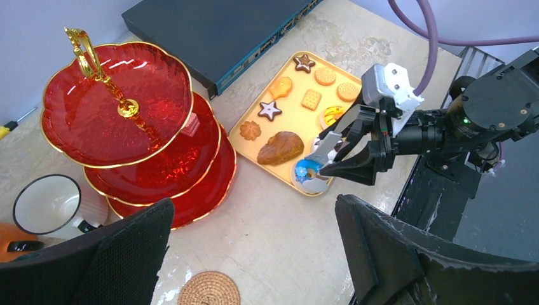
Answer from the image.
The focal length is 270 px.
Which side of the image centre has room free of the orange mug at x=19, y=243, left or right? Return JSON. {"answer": "right"}
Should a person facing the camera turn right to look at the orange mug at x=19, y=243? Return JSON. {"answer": "yes"}
